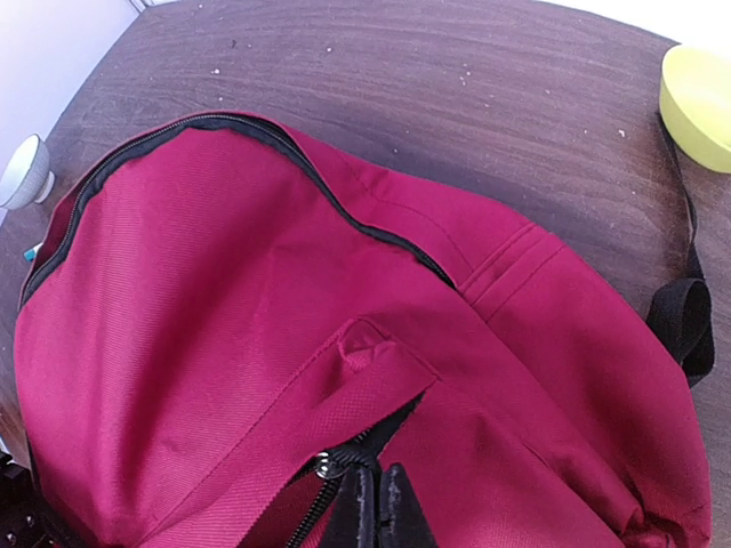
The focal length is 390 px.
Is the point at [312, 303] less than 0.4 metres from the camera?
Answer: Yep.
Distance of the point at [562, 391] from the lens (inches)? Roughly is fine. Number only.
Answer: 6
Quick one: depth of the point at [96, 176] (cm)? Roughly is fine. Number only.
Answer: 18
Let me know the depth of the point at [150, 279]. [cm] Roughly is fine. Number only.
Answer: 17
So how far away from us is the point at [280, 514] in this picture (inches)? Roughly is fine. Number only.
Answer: 5
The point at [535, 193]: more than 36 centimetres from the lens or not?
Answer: Nope.
